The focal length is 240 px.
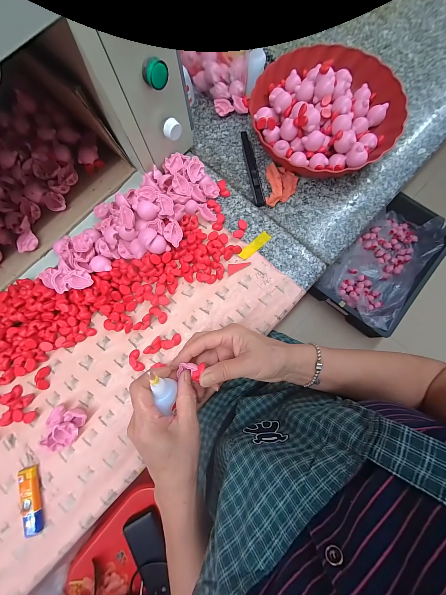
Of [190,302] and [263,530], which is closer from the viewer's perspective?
[263,530]

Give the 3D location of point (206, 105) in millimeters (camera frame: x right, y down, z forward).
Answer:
(-32, -375, 461)

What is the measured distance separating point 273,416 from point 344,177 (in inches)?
16.25

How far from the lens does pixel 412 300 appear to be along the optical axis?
98.4 centimetres

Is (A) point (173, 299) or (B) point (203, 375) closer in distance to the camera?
(B) point (203, 375)

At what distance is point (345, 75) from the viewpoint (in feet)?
1.384

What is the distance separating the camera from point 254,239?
15.28 inches

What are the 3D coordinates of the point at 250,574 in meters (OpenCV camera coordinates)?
(0.021, 0.218, 0.186)

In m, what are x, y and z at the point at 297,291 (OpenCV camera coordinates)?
(0.117, -0.010, 0.367)

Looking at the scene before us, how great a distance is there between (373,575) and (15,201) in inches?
23.15

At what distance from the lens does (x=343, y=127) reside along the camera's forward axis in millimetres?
384

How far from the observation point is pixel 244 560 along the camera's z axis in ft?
0.635

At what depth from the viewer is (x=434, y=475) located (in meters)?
0.155

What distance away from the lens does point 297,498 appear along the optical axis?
19.5 cm

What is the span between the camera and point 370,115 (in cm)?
41.2

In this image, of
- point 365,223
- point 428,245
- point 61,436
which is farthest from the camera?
point 428,245

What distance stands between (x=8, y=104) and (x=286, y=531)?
0.718 meters

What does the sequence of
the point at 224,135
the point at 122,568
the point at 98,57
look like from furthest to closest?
the point at 122,568 → the point at 224,135 → the point at 98,57

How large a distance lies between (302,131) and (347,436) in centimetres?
43.5

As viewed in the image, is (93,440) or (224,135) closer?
(93,440)

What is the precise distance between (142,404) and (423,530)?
0.230m

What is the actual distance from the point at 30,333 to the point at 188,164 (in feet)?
1.162

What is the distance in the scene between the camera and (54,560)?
1.023 ft
